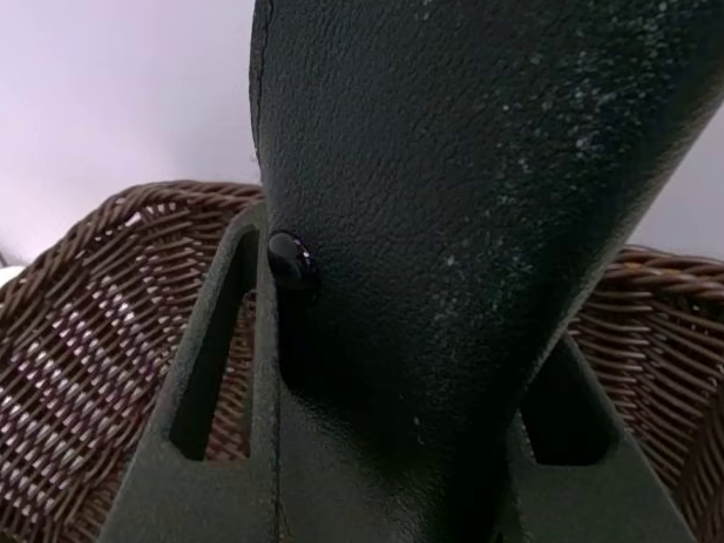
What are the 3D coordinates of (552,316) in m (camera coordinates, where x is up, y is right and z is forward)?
(-0.004, 0.017, 0.073)

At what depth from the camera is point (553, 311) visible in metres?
0.072

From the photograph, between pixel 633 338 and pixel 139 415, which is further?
pixel 139 415

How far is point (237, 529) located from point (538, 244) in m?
0.037

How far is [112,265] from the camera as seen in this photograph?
1.164ft

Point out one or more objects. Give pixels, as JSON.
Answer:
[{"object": "long black soft case", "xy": [473, 124]}]

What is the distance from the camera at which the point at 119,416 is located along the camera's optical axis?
358 millimetres

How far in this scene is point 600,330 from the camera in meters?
0.274

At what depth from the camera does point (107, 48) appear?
0.349m

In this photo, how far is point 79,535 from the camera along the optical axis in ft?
1.059

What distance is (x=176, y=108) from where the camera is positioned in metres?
0.349

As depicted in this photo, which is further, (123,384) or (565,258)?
(123,384)

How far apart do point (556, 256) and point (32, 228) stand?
1.655 ft

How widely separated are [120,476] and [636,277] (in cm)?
23.6

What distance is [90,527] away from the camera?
1.072 feet

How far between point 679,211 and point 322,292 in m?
0.185

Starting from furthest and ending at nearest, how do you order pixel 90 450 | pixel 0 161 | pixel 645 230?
1. pixel 0 161
2. pixel 90 450
3. pixel 645 230

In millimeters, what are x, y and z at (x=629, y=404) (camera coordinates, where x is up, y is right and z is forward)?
(-47, 95, 283)
